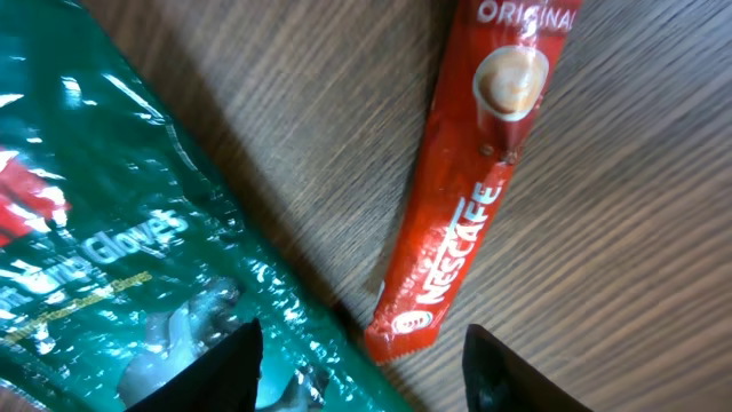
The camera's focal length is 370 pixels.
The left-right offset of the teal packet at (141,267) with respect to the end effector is 7 centimetres left.
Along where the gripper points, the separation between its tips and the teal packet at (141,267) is 2 centimetres.
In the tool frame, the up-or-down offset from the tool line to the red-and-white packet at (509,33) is 7 centimetres up.
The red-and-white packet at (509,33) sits 8 centimetres from the camera.
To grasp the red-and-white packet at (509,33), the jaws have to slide right.
